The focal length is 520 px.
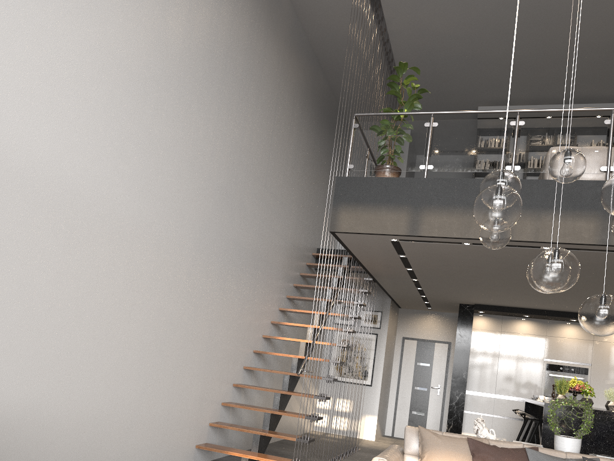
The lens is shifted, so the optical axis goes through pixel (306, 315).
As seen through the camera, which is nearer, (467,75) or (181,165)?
(181,165)

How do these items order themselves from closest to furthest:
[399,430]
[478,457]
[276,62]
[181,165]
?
[478,457], [181,165], [276,62], [399,430]

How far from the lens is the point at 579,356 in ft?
29.3

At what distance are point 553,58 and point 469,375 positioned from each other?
5.15 m

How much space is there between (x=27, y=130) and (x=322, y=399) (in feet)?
13.1

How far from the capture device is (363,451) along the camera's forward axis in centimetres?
820

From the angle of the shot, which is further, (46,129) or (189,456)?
(189,456)

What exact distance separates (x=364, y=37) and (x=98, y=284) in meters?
5.68

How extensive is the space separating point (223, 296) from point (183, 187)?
1.42 meters

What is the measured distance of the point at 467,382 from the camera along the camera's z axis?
9429 mm

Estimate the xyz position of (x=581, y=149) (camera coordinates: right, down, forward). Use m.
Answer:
(2.60, -1.58, 4.96)

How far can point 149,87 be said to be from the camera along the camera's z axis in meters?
4.32

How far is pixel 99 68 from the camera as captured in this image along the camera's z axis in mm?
3775

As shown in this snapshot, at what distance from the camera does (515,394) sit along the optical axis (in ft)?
30.1

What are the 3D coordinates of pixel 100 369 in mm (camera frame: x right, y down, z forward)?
(-1609, 416, 4089)

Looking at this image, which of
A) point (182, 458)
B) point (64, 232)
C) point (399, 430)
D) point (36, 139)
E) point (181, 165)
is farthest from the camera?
point (399, 430)

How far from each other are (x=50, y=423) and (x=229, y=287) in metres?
2.80

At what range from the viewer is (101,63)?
3.79 m

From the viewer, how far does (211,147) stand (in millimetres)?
5382

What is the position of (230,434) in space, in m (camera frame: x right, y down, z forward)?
(-0.94, 1.47, 6.48)

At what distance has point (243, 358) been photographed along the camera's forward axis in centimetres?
661

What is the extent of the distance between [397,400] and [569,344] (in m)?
3.42

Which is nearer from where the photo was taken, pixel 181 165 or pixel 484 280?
pixel 181 165
